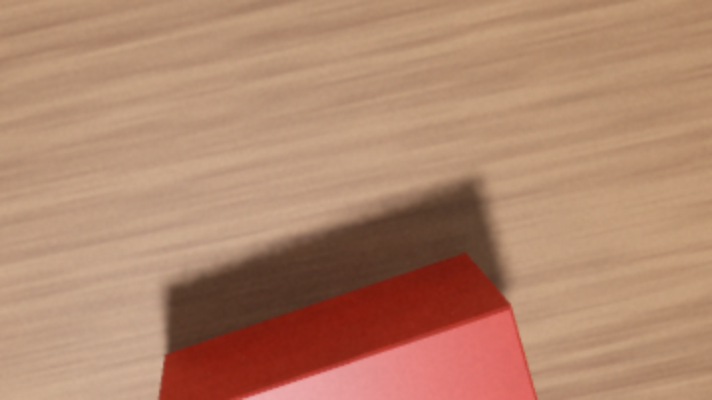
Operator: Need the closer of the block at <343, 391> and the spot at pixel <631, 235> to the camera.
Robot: the block at <343, 391>
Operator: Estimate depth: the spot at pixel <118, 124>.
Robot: 9.2 in
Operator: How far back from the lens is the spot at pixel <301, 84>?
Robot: 9.4 in
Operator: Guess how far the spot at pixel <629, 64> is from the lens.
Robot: 9.9 in
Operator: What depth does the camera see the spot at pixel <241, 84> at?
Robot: 9.3 in
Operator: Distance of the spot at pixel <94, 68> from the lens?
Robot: 9.0 in
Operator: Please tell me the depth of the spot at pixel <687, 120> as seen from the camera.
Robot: 10.2 in
